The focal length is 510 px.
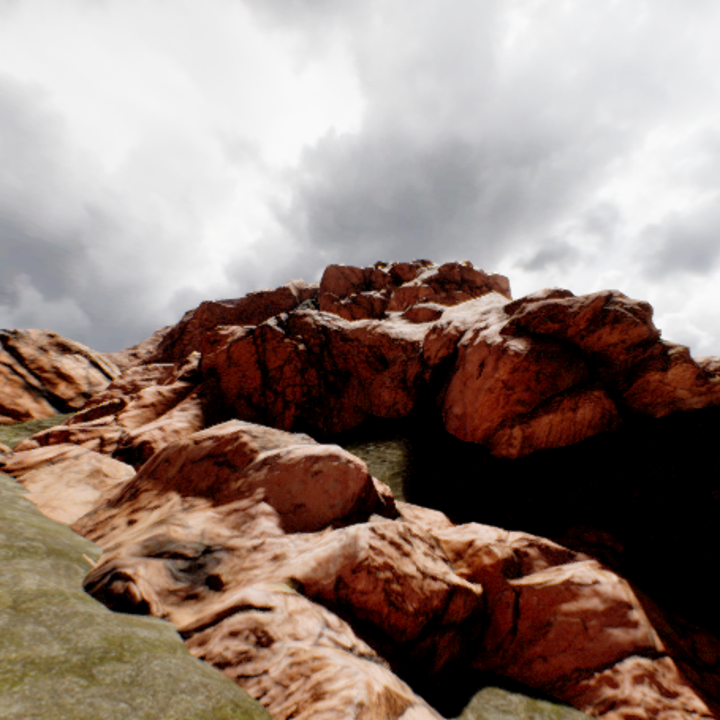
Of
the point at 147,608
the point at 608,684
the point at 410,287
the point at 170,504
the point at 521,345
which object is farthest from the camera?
the point at 410,287

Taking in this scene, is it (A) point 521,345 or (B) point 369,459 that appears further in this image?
(B) point 369,459

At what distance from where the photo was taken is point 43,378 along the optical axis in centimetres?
5486

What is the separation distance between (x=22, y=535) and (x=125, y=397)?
93.2ft

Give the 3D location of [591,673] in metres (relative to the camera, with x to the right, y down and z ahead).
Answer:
(7.14, 9.66, 14.78)

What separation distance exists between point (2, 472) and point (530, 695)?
30.1 metres

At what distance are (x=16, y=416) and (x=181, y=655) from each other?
48.6 m

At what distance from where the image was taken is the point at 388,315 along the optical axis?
5614 centimetres

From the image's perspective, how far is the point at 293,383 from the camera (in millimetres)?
40546

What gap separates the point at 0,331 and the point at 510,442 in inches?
2415

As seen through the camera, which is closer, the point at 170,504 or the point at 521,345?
the point at 170,504

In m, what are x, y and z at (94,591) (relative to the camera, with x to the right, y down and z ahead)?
(-7.00, 6.18, 13.59)

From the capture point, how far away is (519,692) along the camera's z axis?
14.8 meters

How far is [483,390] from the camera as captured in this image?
30.4 m

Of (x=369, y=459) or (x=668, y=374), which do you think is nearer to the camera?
(x=668, y=374)

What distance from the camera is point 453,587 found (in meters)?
15.9

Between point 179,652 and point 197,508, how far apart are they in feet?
24.8

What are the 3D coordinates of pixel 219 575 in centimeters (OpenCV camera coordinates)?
(-422, 657, 1534)

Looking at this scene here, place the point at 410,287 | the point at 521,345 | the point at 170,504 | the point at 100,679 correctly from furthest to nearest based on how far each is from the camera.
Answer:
the point at 410,287 > the point at 521,345 > the point at 170,504 > the point at 100,679

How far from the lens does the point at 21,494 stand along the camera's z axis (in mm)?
23851

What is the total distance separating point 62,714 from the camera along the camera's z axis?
838cm

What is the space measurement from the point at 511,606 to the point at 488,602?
31.8 inches

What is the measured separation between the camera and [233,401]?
41.7m
